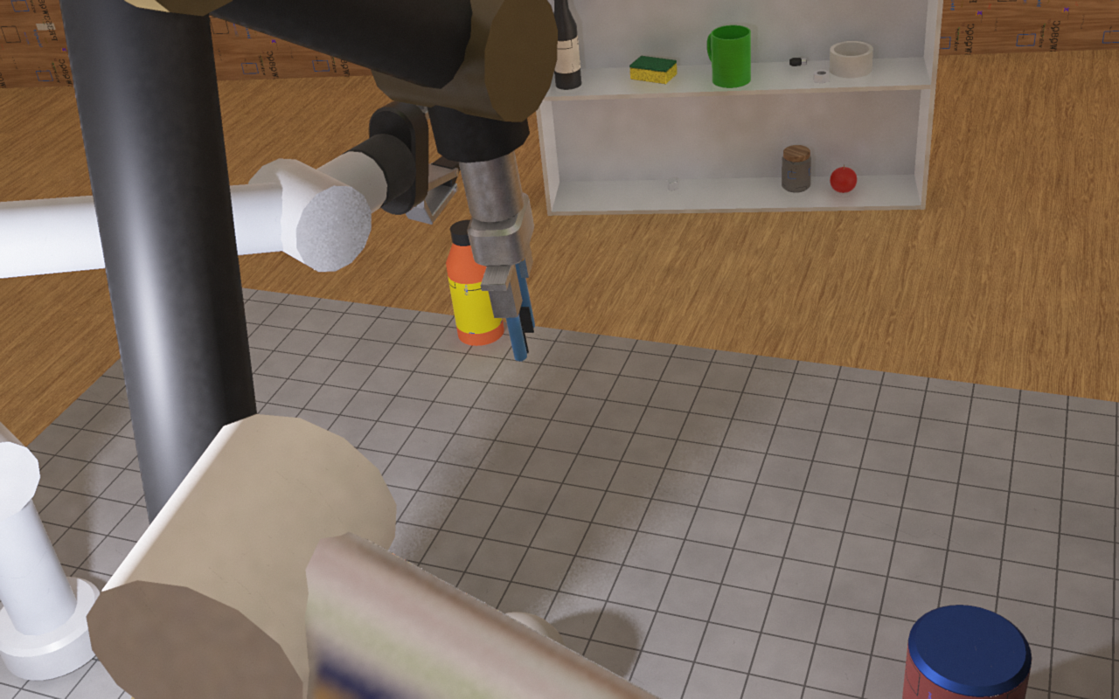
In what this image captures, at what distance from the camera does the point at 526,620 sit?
887mm

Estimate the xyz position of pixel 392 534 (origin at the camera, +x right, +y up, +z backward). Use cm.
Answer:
(-7.3, -8.1, -54.8)

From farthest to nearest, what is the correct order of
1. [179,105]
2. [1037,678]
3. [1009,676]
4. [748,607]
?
[748,607]
[1037,678]
[1009,676]
[179,105]

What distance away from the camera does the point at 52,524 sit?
3.699ft

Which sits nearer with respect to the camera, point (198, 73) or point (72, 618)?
point (198, 73)

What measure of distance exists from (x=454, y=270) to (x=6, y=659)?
1.746ft

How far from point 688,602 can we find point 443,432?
1.032 ft

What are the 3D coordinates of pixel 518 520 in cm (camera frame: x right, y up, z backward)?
(-3.5, -14.6, -107.6)

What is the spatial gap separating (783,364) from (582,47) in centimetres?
183.1

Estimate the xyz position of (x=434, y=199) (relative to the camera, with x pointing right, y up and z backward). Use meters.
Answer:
(-0.106, 0.128, -1.073)

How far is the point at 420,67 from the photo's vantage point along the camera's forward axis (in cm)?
77.4

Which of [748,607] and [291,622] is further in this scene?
[748,607]

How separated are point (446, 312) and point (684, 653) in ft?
5.943

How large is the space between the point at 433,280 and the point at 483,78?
202.6 cm

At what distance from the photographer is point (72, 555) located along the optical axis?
1092 millimetres

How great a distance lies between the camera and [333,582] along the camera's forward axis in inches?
18.84

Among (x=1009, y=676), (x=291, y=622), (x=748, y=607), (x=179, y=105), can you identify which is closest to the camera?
(x=291, y=622)

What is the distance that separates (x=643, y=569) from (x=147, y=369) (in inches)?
19.16

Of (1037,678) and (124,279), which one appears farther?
(1037,678)

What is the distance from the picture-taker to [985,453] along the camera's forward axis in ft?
3.579

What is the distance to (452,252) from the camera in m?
1.251

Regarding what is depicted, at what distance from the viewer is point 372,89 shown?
3720 mm

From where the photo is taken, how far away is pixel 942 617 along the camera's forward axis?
2.640ft
